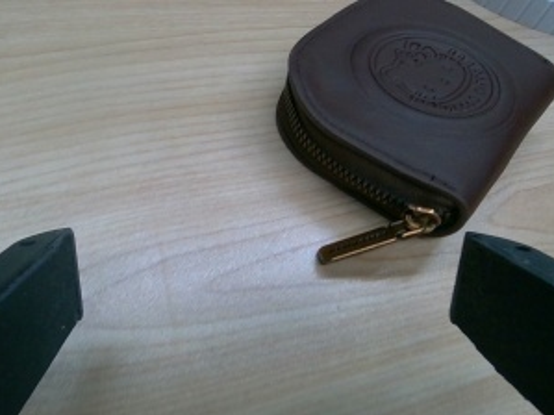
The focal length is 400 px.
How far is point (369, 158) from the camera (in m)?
0.128
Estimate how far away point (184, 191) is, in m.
0.141
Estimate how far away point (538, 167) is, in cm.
16.9
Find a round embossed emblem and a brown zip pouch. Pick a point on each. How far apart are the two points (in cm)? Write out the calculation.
Round embossed emblem: at (428, 73), depth ≈ 14.9 cm
Brown zip pouch: at (417, 95), depth ≈ 14.2 cm
Difference in the image plane ≈ 1.3 cm
Depth difference = 14.9 − 14.2 = 0.7 cm
Total distance = √(difference in the image plane² + depth difference²) = √(1.3² + 0.7²) = 1.5 cm
